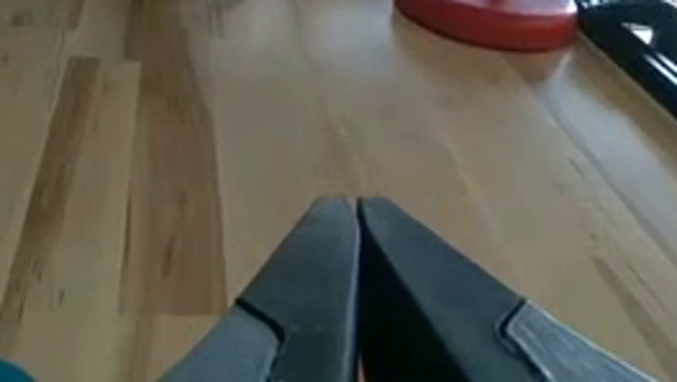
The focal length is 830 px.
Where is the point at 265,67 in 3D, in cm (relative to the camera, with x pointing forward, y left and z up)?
(54.5, 4.9, 8.3)

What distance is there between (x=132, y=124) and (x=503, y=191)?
0.209 meters

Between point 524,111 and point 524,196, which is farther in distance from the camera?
point 524,111

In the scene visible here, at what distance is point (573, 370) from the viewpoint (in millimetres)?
66

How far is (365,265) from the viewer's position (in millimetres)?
87

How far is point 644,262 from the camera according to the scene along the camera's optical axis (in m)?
0.431

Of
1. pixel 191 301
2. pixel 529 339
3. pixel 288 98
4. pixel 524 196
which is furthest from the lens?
pixel 288 98

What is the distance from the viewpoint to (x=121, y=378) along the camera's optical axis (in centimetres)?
30.4

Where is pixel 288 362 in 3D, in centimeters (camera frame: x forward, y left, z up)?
(6.5, 0.4, -1.3)

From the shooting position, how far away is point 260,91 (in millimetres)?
516

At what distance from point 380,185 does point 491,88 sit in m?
0.171

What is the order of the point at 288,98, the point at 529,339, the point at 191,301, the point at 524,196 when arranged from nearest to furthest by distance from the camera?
the point at 529,339, the point at 191,301, the point at 524,196, the point at 288,98

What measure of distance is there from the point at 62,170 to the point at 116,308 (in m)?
0.103

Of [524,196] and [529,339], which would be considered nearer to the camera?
[529,339]

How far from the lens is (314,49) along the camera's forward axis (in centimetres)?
58.4

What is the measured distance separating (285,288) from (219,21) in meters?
0.546

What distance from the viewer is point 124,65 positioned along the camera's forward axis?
1.682 feet

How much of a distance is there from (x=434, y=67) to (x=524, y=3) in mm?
122

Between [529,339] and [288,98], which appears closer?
[529,339]

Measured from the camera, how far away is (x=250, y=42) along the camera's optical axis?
578 millimetres

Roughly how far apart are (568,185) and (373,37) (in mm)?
211

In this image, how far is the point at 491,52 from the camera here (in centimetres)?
63.6

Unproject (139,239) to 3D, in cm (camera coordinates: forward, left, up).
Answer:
(37.2, 9.0, -2.1)
